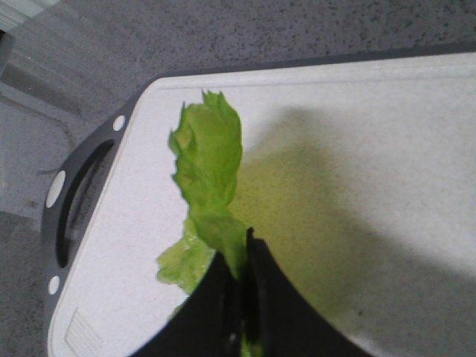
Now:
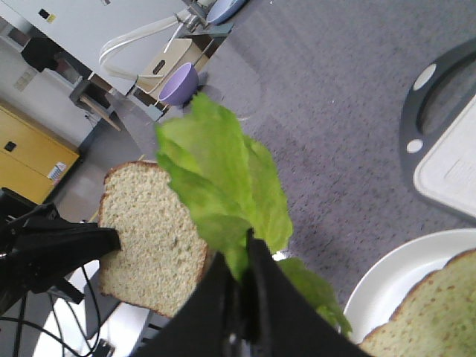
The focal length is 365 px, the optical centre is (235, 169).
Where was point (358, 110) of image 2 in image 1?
[34, 221]
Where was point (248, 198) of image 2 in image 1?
out of view
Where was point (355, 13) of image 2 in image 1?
[50, 76]
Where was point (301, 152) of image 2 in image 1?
out of view
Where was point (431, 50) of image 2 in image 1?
[85, 136]
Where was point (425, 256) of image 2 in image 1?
out of view
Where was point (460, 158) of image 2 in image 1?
[76, 307]
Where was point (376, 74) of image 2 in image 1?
[52, 168]
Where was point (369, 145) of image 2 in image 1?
[34, 276]
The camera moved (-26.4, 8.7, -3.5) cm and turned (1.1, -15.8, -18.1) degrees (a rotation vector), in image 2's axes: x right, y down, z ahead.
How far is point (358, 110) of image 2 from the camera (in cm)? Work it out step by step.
In image 1: (34, 221)
Lens distortion: small
With the camera's turn undone = (34, 221) rotated by (-1.1, 15.8, 18.1) degrees = (143, 179)
Parallax in x = 143 - 358 = -215 px
Pixels from centre = 143 - 235 = -92 px
Depth = (focal length * move right - pixels from centre * move ahead) / parallax = (365 * (-26.4) - (-92) * (-3.5)) / (-215) = (-9636 - 322) / (-215) = -9958 / (-215) = 46.3 cm
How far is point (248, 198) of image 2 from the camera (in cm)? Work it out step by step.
In image 1: out of view, so can't triangulate
Estimated depth ≈ 12.0 cm
